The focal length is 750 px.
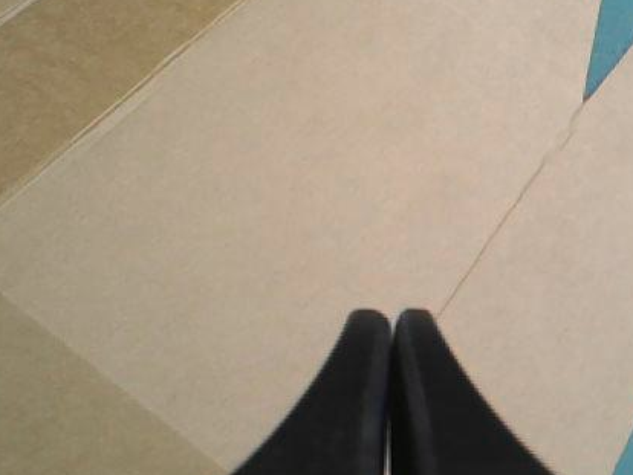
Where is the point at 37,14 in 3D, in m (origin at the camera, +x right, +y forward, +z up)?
(-0.149, 0.411, 0.120)

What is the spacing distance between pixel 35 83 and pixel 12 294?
0.112 m

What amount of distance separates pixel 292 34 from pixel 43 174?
0.150m

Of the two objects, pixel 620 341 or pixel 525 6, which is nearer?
pixel 620 341

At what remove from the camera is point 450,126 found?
40.4 centimetres

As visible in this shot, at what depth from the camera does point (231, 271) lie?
0.359 meters

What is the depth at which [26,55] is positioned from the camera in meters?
0.399

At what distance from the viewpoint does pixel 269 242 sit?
0.366m

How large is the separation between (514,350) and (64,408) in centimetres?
19.7

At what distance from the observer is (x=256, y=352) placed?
0.344m

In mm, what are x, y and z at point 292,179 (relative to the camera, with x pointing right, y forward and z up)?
(-12, 381, 29)

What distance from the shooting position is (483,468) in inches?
3.05

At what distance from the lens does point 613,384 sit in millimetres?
352

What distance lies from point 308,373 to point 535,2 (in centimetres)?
26.9

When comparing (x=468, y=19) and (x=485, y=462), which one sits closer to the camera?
(x=485, y=462)

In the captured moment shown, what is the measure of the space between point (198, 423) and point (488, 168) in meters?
0.191

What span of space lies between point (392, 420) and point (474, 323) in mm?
263

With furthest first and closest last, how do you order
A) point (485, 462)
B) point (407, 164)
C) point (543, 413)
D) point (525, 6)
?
point (525, 6) > point (407, 164) > point (543, 413) > point (485, 462)

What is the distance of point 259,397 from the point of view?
0.337 meters

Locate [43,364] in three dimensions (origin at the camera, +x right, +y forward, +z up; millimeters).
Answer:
(-113, 335, -52)

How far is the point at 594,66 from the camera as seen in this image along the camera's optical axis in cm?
43.1

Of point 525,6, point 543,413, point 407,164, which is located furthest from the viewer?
point 525,6

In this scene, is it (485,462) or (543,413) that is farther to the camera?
(543,413)
